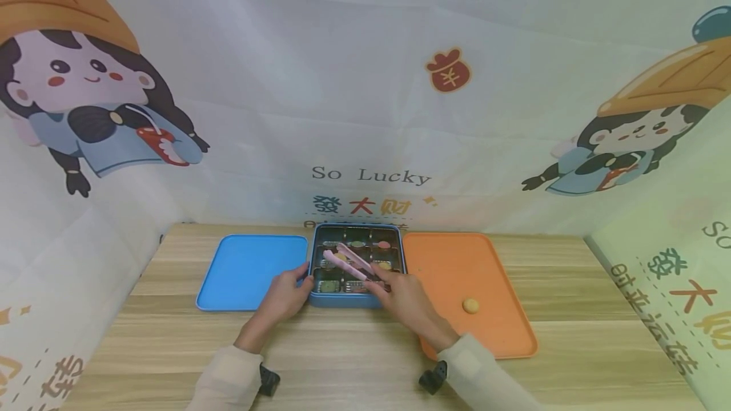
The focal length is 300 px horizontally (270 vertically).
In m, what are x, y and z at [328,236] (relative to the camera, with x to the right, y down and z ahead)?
(-0.105, 0.081, 0.673)

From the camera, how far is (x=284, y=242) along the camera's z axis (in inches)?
25.16

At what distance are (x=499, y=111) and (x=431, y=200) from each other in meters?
0.23

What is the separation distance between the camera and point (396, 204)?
61.3 cm

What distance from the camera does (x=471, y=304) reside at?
0.58 metres

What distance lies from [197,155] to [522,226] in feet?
2.36

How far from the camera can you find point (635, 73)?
398 millimetres

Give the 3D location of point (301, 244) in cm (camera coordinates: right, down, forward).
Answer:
(-16.1, 9.8, 64.9)

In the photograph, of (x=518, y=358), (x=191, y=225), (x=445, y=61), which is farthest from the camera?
(x=191, y=225)

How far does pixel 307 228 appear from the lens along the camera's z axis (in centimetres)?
68.3

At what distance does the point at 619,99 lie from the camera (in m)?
0.43

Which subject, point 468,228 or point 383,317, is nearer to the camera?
point 383,317

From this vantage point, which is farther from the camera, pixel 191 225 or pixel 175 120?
pixel 191 225

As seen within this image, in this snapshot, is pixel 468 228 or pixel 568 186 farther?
pixel 468 228

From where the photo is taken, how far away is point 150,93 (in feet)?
1.38

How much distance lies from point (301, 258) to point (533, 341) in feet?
1.56

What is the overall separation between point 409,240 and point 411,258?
0.05 metres

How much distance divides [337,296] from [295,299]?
0.08 m

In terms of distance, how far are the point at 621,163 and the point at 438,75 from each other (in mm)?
427

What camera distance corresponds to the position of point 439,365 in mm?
415

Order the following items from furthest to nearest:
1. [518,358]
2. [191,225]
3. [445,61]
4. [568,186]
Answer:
[191,225] > [568,186] > [518,358] > [445,61]

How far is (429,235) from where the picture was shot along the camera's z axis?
2.346 ft

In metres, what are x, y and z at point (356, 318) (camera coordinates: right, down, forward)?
(-0.033, 0.234, 0.546)
